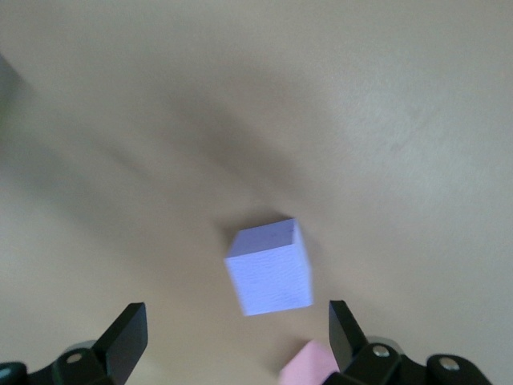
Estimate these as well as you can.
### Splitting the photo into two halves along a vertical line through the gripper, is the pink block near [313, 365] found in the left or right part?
right

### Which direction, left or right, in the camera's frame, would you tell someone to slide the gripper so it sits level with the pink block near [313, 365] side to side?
right

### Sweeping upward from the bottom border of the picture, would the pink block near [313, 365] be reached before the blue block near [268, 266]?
yes

